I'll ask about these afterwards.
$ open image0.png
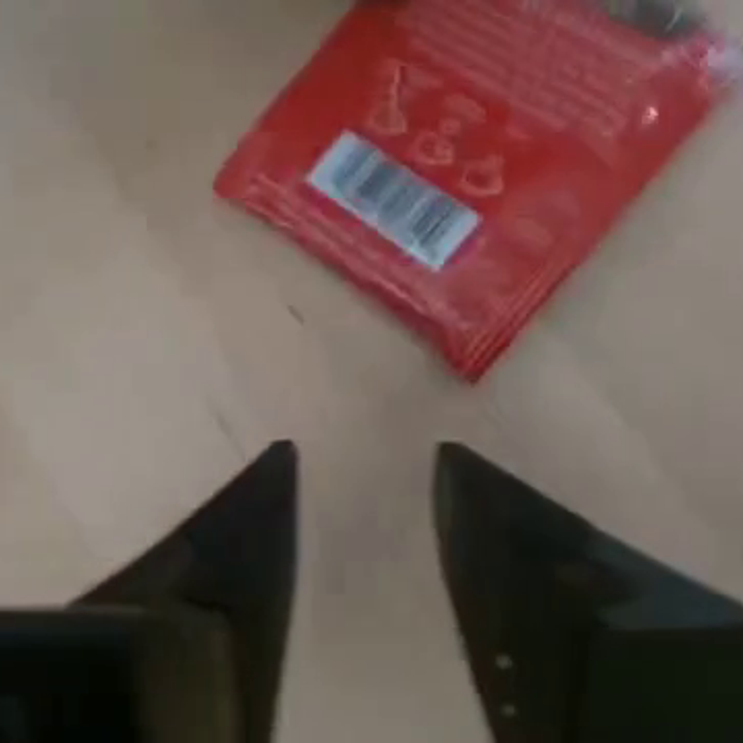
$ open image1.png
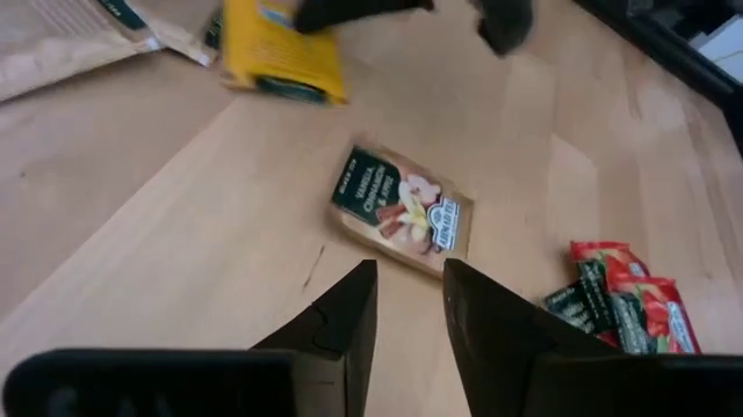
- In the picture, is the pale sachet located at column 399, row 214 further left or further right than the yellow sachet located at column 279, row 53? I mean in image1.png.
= right
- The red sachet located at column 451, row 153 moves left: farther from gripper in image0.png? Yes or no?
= No.
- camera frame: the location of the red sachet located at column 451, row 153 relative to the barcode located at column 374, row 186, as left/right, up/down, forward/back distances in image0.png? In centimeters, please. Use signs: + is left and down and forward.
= -1.3, -0.5, -0.2
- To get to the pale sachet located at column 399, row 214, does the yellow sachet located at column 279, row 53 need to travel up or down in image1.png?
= down
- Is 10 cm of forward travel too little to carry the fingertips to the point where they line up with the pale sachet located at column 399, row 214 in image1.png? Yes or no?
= No.
